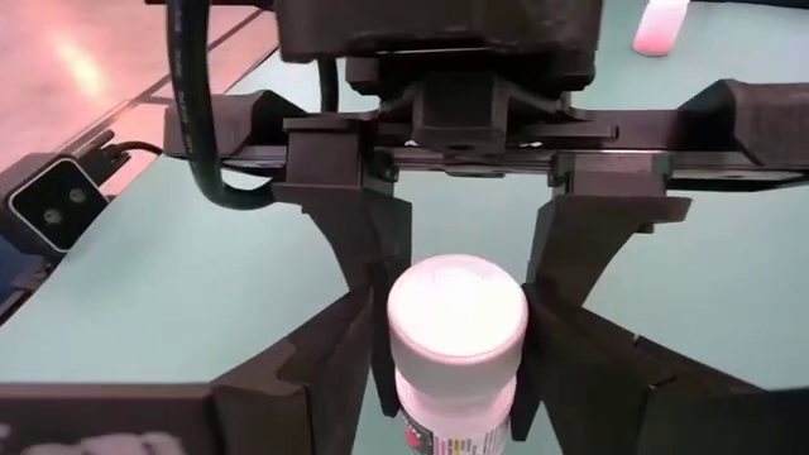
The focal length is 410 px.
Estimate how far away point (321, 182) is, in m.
0.110
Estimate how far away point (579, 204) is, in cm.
9.8
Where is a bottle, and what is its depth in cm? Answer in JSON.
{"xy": [456, 298], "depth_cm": 10.1}
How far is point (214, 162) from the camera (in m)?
0.093
